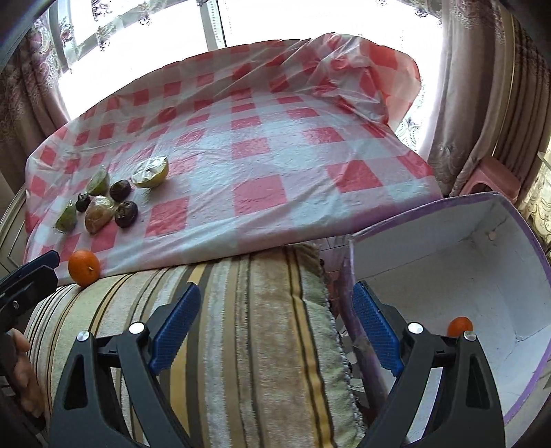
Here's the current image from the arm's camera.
[request] which of the spot at (x=288, y=289) and the spot at (x=153, y=165) does the camera see from farther away
[reply] The spot at (x=153, y=165).
[request] What distance is the spot at (x=245, y=52) from the camera at?
[reply] About 0.478 m.
[request] What's the distance between the spot at (x=245, y=52) and the spot at (x=288, y=289)?
[reply] About 0.675 m.
